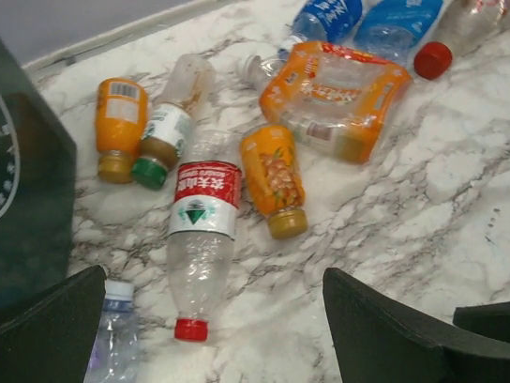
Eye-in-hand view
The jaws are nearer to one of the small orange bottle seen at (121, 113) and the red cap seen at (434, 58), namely the small orange bottle.
